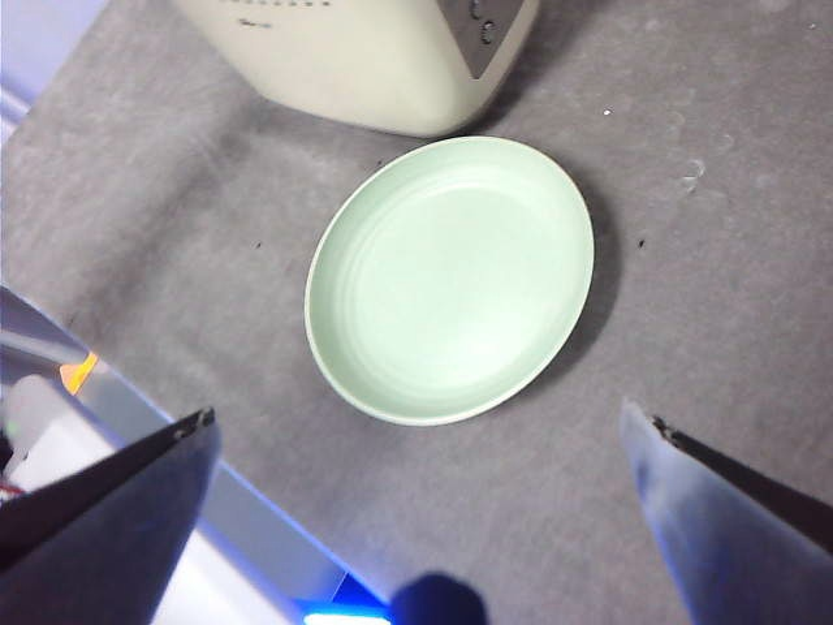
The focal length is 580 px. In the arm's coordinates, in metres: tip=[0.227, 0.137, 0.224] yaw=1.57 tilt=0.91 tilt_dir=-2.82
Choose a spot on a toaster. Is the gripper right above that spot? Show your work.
Toaster: pixel (365, 65)
Where the gripper would land: (571, 532)
Offset right in the image ≈ -0.085 m
Offset up in the image ≈ 0.267 m
Image right, in the arm's axes = (cos(yaw), sin(yaw)) = (cos(1.57), sin(1.57)) = (0.001, 1.000)
Image up, in the arm's axes = (-sin(yaw), cos(yaw)) = (-1.000, 0.001)
Move = offset right × image right + offset up × image up = -0.085 × (0.001, 1.000) + 0.267 × (-1.000, 0.001) = (-0.267, -0.085) m
Target = tip + move = (0.227, 0.137) + (-0.267, -0.085) = (-0.040, 0.052) m
Distance to move = √((-0.267)² + (-0.085)²) = 0.280 m
Lined up (within 0.02 m)? 0.280 ≥ 0.02, so no
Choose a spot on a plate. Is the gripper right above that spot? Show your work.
Plate: pixel (448, 281)
Where the gripper would land: (571, 532)
Offset right in the image ≈ -0.063 m
Offset up in the image ≈ 0.157 m
Image right, in the arm's axes = (cos(yaw), sin(yaw)) = (cos(1.57), sin(1.57)) = (0.001, 1.000)
Image up, in the arm's axes = (-sin(yaw), cos(yaw)) = (-1.000, 0.001)
Move = offset right × image right + offset up × image up = -0.063 × (0.001, 1.000) + 0.157 × (-1.000, 0.001) = (-0.157, -0.063) m
Target = tip + move = (0.227, 0.137) + (-0.157, -0.063) = (0.070, 0.074) m
Distance to move = √((-0.157)² + (-0.063)²) = 0.169 m
Lined up (within 0.02 m)? 0.169 ≥ 0.02, so no
